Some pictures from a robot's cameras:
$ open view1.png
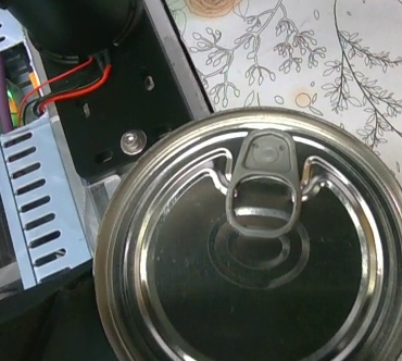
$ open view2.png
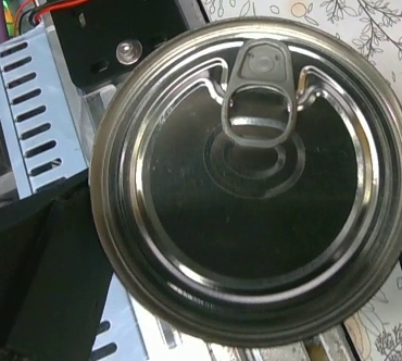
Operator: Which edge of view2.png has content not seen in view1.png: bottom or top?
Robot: bottom
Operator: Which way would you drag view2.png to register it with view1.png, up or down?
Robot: down
